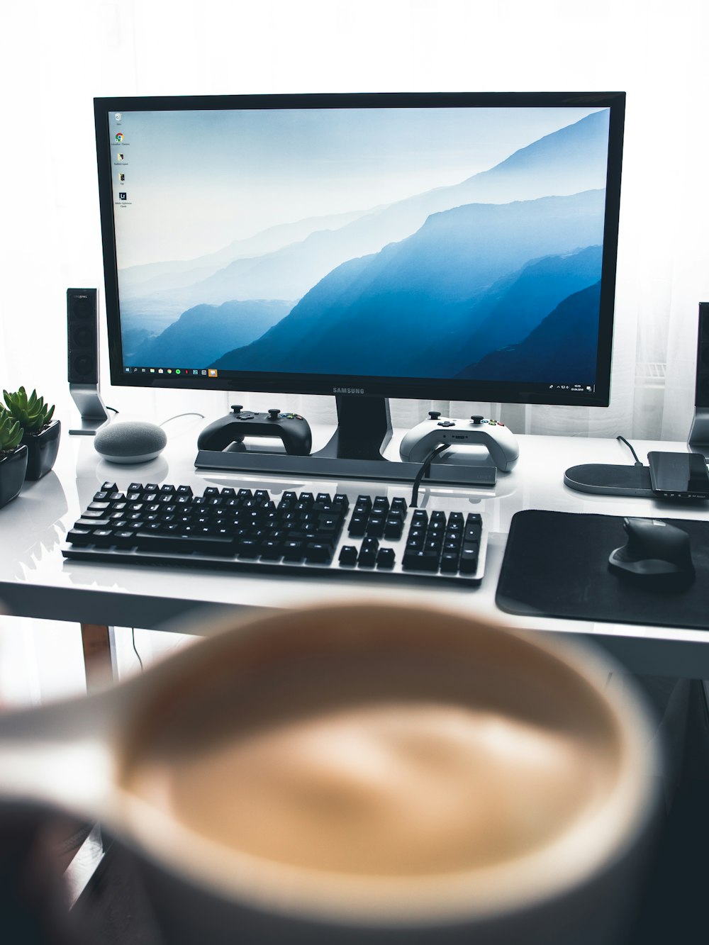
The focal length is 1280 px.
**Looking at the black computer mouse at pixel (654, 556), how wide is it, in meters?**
About 0.076 meters.

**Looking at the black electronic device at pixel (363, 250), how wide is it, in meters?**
About 0.645 meters.

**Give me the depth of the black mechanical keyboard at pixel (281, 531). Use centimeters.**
About 138.8 centimeters.

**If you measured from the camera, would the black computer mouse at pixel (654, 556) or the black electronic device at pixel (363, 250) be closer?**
The black computer mouse.

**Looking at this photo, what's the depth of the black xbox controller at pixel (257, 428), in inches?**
About 67.8 inches.

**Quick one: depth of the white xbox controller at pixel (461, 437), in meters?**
About 1.655 meters.

